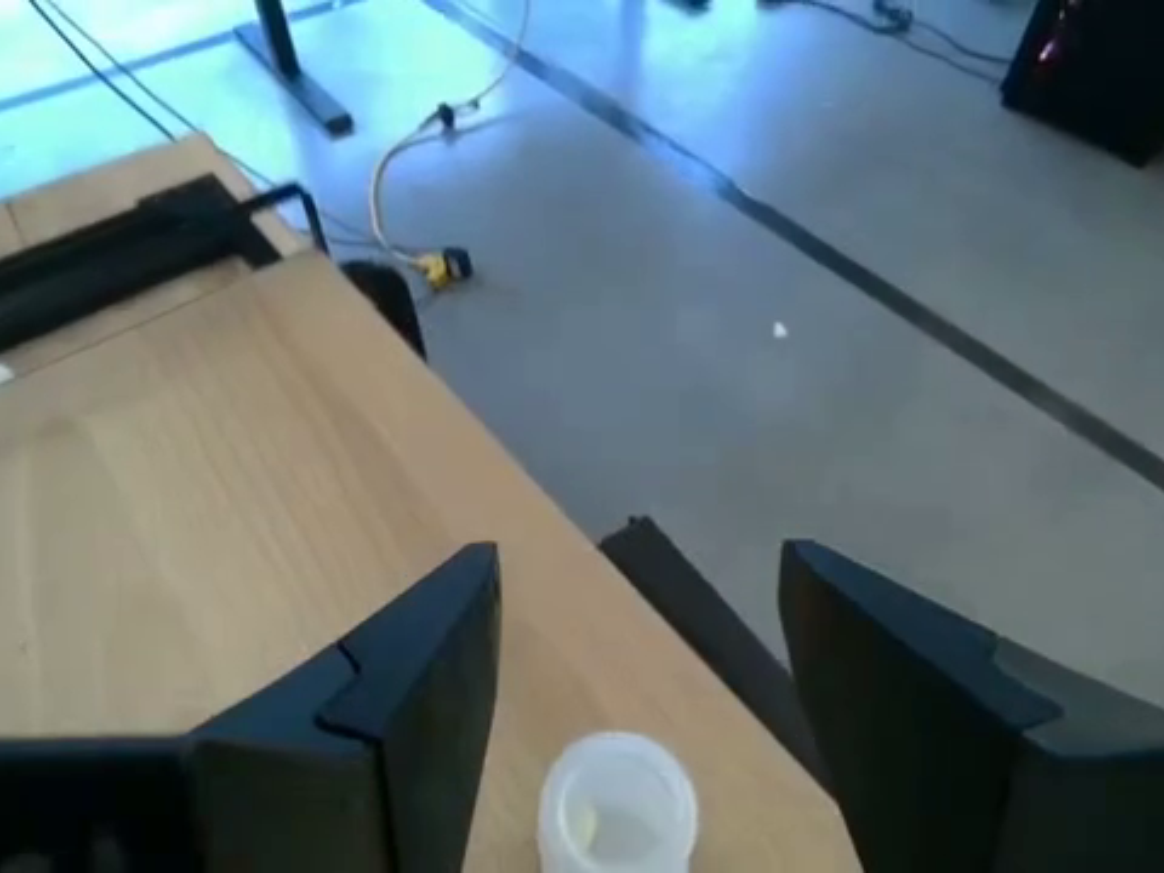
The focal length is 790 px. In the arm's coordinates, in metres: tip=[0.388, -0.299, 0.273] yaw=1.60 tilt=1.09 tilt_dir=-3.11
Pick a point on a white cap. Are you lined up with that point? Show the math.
White cap: pixel (619, 799)
Going straight down, the gripper lands at: (630, 752)
Gap right in the image ≈ -0.002 m
Gap up in the image ≈ -0.008 m
Image right, in the arm's axes = (cos(yaw), sin(yaw)) = (cos(1.60), sin(1.60)) = (-0.029, 1.000)
Image up, in the arm's axes = (-sin(yaw), cos(yaw)) = (-1.000, -0.029)
Move = gap right × image right + gap up × image up = -0.002 × (-0.029, 1.000) + (-0.008) × (-1.000, -0.029) = (0.008, -0.002) m
Target = tip + move = (0.388, -0.299) + (0.008, -0.002) = (0.396, -0.301) m
Distance to move = √(0.008² + (-0.002)²) = 0.008 m
Lined up (within 0.02 m)? 0.008 < 0.02, so yes
